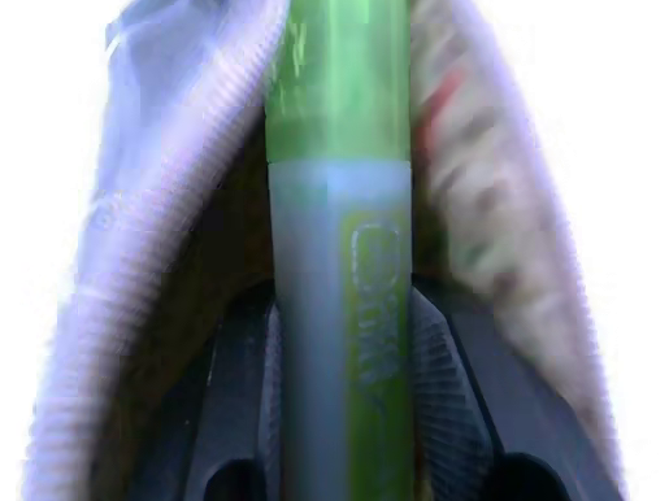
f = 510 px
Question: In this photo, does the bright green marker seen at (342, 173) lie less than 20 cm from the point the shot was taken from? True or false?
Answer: true

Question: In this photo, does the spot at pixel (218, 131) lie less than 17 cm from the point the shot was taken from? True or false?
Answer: true

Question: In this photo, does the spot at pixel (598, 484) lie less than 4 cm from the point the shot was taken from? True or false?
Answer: false

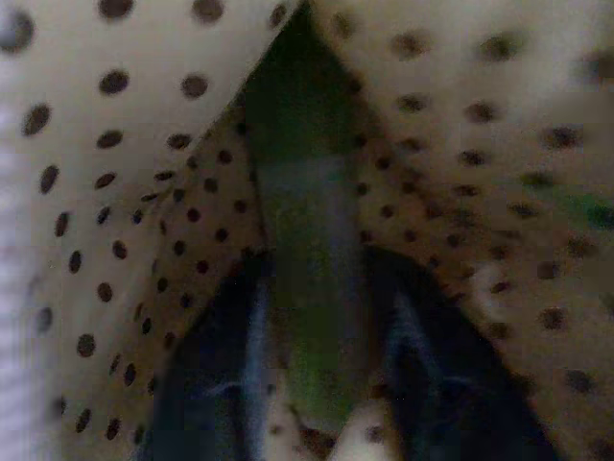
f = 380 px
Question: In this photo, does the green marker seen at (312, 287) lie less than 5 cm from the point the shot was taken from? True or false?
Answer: false

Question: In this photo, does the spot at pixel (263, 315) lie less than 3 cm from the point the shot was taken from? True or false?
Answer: false

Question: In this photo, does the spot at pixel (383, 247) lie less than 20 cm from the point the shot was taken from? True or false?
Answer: true

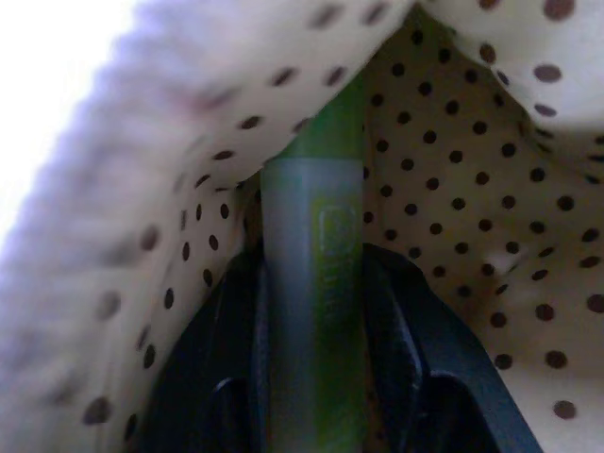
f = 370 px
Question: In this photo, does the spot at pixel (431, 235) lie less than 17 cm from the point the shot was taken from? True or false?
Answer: true

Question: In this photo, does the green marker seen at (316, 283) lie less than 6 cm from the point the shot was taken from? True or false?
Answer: false

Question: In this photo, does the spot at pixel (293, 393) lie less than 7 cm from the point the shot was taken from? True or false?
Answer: false

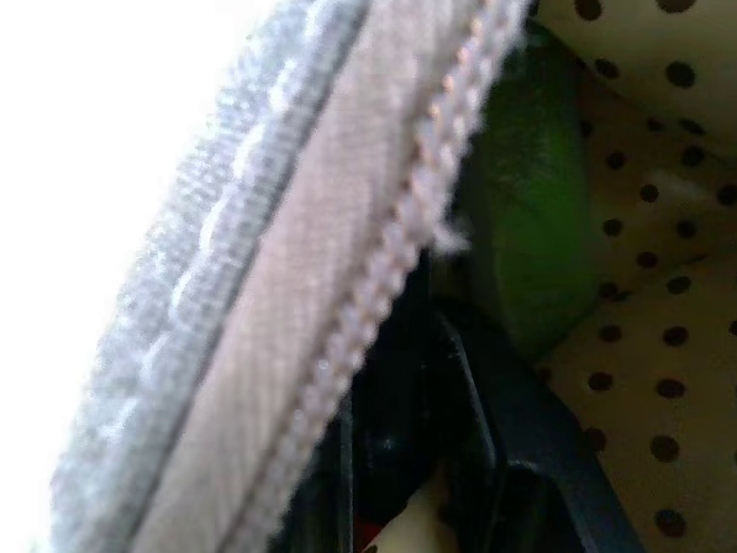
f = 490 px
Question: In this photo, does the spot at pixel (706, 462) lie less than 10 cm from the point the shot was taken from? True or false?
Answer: true

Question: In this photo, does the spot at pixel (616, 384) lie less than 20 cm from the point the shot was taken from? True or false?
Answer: true

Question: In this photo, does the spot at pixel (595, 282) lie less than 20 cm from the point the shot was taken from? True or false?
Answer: true

